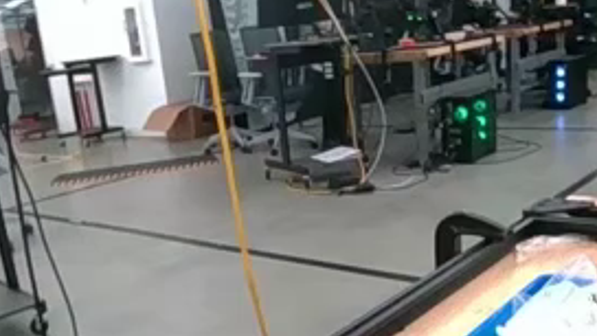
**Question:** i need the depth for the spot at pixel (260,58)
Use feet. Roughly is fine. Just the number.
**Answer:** 15

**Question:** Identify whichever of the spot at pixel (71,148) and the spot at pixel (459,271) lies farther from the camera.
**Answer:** spot at pixel (71,148)

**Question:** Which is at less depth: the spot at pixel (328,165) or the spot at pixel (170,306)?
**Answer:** spot at pixel (170,306)

